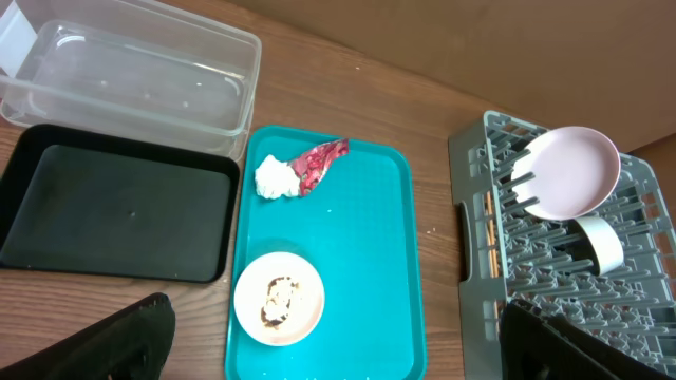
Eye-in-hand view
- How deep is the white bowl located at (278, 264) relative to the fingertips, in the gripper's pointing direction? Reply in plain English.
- The along-axis distance from the fingertips to the white bowl located at (278, 264) works out to 0.317 meters.
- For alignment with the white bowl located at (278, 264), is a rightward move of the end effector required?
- no
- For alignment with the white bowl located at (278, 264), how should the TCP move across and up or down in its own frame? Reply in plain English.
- The sideways and vertical offset from the gripper's axis to the white bowl located at (278, 264) is 0.085 meters left and 0.232 meters down.
